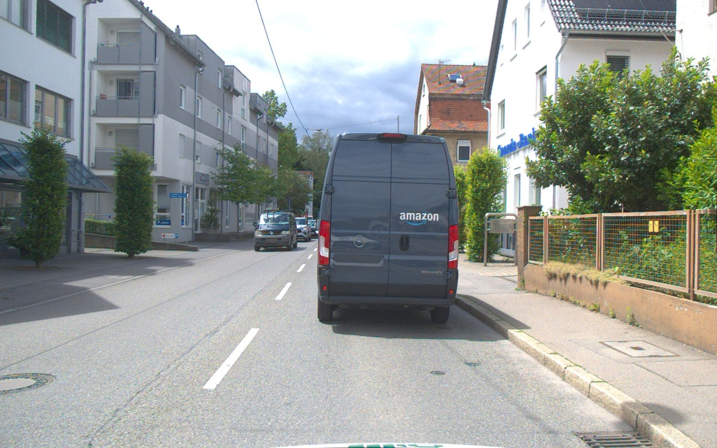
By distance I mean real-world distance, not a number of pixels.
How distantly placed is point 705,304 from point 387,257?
3834mm

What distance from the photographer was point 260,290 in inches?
517

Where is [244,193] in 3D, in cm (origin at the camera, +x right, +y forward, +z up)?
(-844, 4235, 178)

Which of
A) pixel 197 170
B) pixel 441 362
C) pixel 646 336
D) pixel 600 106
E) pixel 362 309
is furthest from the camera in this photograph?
pixel 197 170

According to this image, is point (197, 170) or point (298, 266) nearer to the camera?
point (298, 266)

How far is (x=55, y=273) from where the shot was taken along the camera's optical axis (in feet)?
52.6

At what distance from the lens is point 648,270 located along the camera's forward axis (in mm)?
8282

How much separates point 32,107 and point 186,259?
759 cm

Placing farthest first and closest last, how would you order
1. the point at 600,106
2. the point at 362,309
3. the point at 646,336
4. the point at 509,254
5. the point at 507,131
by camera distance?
the point at 507,131 > the point at 509,254 > the point at 600,106 > the point at 362,309 > the point at 646,336

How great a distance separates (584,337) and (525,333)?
73 cm

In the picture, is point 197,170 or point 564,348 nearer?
point 564,348

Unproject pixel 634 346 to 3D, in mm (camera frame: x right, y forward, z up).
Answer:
(3089, 6901, -1377)

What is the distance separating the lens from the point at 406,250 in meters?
8.32

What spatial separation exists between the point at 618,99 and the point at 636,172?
116 cm

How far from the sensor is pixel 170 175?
3544 cm

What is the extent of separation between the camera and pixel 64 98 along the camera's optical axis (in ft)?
78.9

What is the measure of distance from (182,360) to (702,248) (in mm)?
5990

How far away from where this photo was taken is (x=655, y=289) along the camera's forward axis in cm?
799

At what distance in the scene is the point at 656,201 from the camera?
33.4ft

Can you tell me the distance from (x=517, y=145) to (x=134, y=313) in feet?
57.5

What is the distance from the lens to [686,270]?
746cm

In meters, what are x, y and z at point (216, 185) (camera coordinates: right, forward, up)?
(-10.85, 44.09, 2.44)
